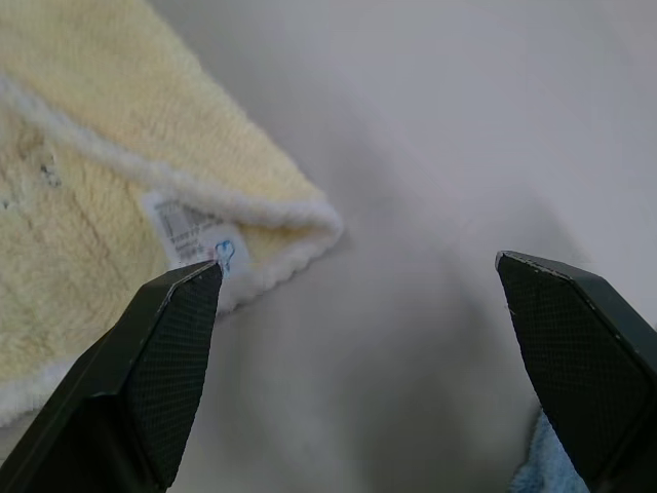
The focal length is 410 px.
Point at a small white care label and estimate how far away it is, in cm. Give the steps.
Pixel: (195, 236)
Opposite edges: (154, 225), (249, 266)
Apparent size = √((249 − 154)² + (266 − 225)²) = 103 px
True size ≈ 3.0 cm
Distance from the camera = focal length × true size ÷ apparent size = 410 × 3.0 ÷ 103 = 11.9 cm
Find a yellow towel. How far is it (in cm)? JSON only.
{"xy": [115, 117], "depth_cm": 12.1}
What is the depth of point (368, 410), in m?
0.13
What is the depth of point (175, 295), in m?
0.07
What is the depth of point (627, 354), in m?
0.06
